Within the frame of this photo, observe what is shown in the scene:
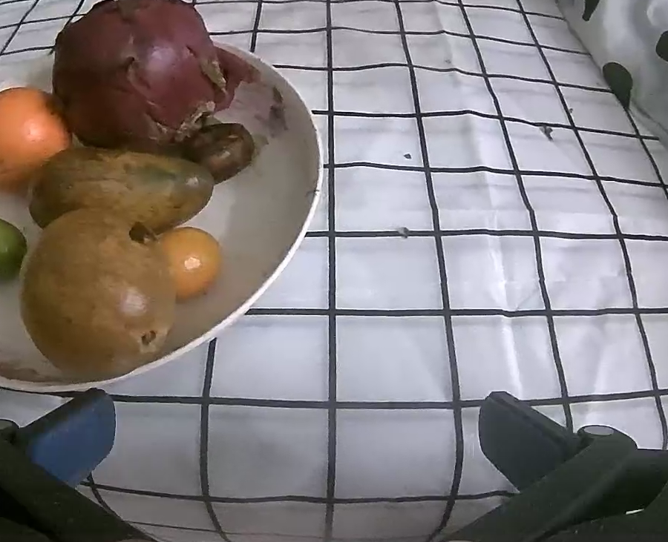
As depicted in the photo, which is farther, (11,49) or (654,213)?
(11,49)

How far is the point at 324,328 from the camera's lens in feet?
0.722

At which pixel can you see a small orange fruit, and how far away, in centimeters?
(193, 261), 20.5 centimeters

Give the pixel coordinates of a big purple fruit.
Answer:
(143, 72)

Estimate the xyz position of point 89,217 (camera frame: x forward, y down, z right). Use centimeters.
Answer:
(16.2, -1.7, -7.6)

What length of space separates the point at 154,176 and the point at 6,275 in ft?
0.276

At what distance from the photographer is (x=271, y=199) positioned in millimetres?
239

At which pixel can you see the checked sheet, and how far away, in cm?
[455, 190], 26.0 cm

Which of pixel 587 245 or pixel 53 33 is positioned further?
pixel 53 33

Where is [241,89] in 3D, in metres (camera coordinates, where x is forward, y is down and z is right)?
(0.269, -0.092, -0.046)

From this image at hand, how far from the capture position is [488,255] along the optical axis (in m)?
0.241

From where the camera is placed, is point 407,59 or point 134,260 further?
point 407,59

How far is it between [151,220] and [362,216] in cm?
9.5

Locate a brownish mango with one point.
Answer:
(121, 190)

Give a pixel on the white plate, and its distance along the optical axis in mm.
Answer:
[292, 161], 241 mm

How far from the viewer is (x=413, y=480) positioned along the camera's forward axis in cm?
18.9

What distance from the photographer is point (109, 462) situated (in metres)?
0.188

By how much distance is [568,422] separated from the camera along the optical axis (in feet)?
0.659

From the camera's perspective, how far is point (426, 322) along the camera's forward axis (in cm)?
22.3

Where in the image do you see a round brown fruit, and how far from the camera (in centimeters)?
[95, 291], 14.9 centimeters

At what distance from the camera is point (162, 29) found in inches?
8.29

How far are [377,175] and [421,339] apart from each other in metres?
0.087

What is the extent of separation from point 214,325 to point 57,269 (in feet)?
0.188
